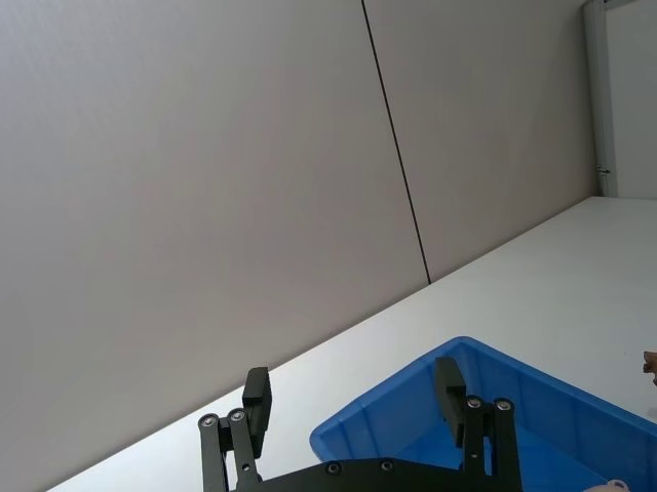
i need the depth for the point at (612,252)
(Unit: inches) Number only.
23.2
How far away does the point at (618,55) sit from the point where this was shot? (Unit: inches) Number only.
26.1
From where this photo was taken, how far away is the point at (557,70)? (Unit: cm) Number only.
69.4
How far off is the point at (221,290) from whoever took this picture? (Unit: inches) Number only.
19.3
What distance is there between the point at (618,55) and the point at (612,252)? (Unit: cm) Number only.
33.7
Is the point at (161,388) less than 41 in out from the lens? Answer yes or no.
Yes
